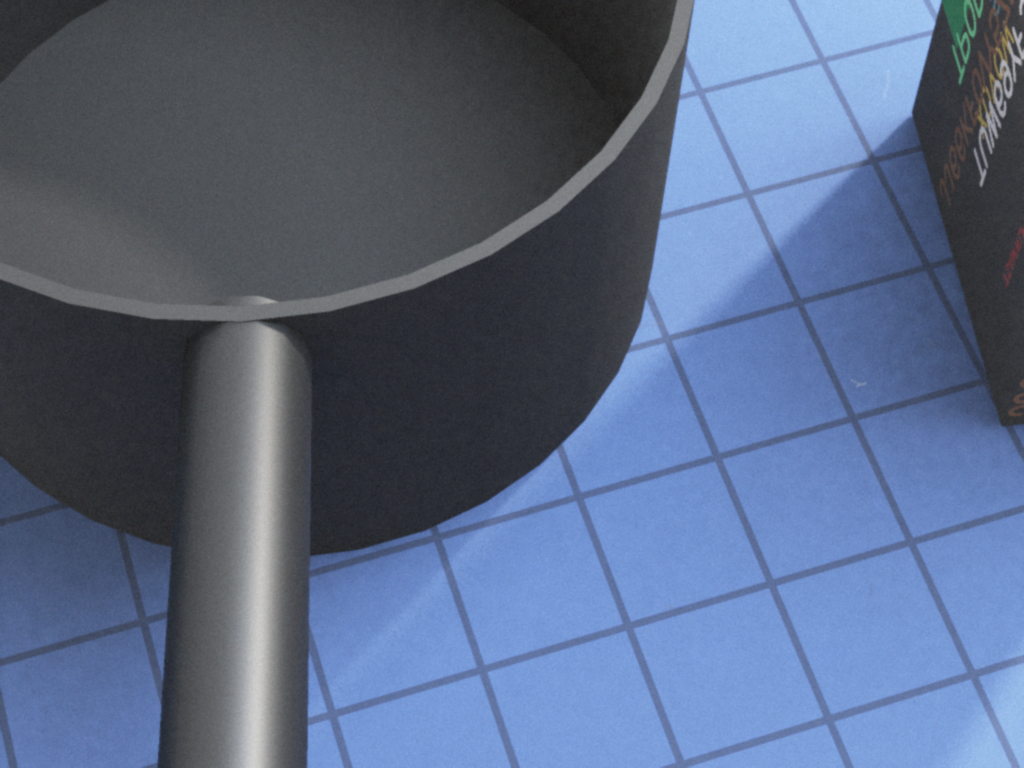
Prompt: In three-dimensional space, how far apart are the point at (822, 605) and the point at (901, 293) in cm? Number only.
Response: 8.0

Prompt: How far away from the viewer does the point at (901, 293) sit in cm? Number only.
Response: 47.4

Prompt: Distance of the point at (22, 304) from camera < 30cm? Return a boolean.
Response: False

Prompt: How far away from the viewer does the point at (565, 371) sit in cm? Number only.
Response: 42.6

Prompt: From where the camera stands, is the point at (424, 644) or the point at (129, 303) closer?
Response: point at (129, 303)

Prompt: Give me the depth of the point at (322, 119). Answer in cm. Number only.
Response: 49.3

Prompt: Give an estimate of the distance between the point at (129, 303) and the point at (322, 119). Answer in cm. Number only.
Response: 14.4

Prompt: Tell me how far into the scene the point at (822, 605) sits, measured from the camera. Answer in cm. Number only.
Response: 43.5

